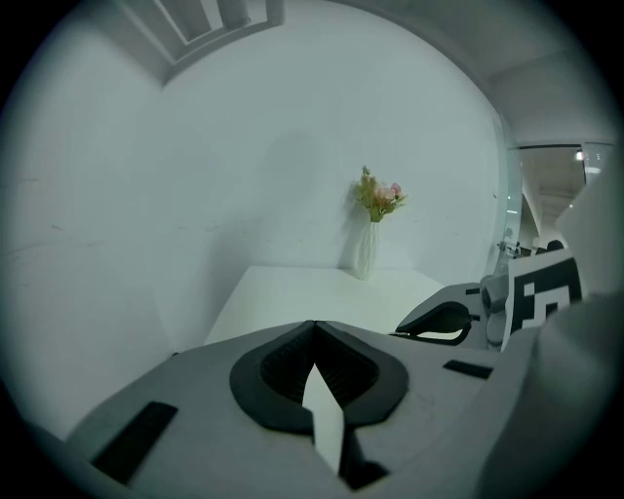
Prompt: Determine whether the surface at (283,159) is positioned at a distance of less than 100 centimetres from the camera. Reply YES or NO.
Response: YES

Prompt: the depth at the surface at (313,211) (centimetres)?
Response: 53.8 centimetres from the camera.

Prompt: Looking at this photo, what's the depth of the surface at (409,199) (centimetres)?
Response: Its depth is about 58.1 centimetres.

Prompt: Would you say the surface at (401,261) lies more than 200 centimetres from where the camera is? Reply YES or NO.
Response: NO

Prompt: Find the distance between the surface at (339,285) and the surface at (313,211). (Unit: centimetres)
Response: Just about 28.0 centimetres.

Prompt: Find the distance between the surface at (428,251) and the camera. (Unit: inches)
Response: Somewhere near 26.5 inches.

